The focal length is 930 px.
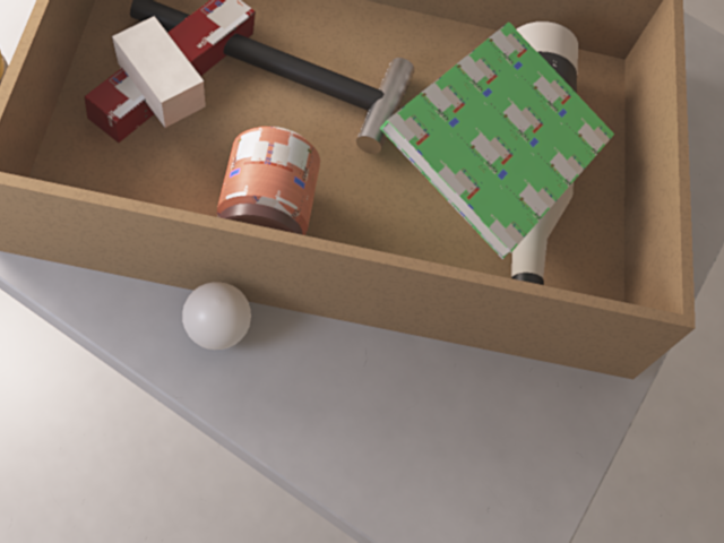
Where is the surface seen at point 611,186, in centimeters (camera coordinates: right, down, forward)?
(26.0, -8.9, 96.9)

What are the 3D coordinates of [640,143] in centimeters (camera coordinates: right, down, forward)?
(28.5, -13.1, 95.2)

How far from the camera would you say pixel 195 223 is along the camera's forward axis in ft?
2.403

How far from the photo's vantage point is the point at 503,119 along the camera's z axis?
844mm

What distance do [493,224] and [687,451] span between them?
923 mm

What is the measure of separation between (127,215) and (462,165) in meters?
0.281

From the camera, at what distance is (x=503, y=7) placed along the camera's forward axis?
1.011 metres

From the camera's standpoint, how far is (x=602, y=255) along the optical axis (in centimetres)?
92.8

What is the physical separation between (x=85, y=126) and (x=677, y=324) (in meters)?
0.572

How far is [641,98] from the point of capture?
0.975 meters

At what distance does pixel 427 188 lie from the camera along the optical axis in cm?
92.8

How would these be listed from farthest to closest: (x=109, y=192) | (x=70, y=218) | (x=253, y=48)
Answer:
1. (x=253, y=48)
2. (x=109, y=192)
3. (x=70, y=218)

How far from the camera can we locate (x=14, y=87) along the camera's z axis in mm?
764

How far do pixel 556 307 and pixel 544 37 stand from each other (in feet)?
1.056

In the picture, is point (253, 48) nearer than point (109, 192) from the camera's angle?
No

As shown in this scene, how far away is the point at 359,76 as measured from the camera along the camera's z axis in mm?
979

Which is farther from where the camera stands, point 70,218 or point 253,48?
point 253,48
